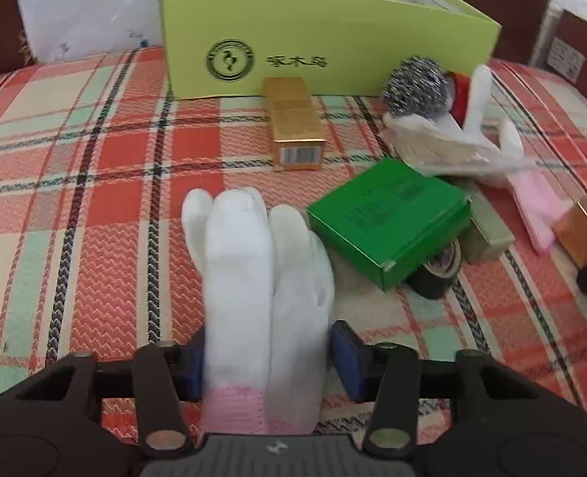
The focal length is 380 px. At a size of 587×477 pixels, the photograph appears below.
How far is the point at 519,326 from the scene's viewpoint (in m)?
0.174

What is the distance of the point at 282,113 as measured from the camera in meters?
0.232

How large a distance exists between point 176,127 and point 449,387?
23.1 centimetres

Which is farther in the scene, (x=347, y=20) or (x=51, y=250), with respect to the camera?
(x=347, y=20)

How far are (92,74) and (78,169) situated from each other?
14.8 cm

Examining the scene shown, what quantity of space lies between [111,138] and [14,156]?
3.15 inches

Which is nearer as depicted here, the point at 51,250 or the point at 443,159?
the point at 51,250

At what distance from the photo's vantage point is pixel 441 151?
8.10 inches

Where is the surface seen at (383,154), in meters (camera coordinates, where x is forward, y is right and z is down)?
(0.251, 0.062, -0.057)

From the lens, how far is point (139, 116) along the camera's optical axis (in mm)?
253

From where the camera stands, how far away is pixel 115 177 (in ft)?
0.703

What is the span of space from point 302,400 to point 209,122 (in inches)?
7.84

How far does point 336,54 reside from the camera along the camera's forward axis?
26.2cm

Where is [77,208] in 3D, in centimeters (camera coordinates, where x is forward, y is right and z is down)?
(19.6, -12.6, -1.7)

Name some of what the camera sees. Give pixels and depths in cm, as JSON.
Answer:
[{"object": "white glove", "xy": [262, 280], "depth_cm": 12.8}]

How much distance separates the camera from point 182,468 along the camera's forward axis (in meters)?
0.052

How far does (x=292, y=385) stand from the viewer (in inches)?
4.91

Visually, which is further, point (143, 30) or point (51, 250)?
point (143, 30)
